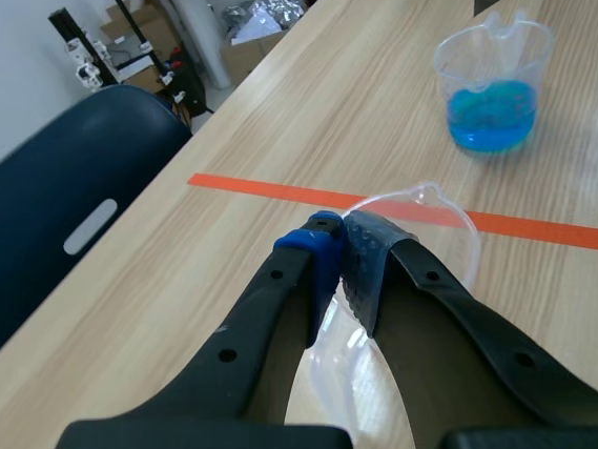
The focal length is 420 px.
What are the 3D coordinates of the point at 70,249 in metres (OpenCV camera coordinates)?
(-0.345, 0.038, 0.624)

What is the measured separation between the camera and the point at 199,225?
0.45 meters

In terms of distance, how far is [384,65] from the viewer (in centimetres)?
55.9

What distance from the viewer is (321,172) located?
0.45 metres

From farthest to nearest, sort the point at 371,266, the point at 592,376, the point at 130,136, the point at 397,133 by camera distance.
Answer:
the point at 130,136, the point at 397,133, the point at 592,376, the point at 371,266

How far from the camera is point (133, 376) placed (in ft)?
1.12

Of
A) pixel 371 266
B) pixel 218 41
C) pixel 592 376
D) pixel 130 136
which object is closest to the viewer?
pixel 371 266

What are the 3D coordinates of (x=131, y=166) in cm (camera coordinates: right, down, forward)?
(-27.1, -9.4, 67.5)

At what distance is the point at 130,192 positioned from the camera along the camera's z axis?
684 mm

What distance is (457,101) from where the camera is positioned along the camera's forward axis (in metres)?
0.36

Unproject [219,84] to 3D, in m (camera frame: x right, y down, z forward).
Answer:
(-0.467, -0.819, 2.442)

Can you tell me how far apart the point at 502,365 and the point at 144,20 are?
102.78 inches

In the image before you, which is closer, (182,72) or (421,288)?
(421,288)

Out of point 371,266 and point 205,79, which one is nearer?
point 371,266

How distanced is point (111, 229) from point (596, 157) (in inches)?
19.94

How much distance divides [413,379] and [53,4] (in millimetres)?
2444

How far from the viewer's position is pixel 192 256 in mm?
422

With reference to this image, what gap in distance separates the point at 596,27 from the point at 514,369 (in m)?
0.56

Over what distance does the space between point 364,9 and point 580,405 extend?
762 millimetres

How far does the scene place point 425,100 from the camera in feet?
1.56

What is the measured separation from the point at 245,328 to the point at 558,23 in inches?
23.17

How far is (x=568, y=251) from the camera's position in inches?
11.49

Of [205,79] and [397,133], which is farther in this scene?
[205,79]
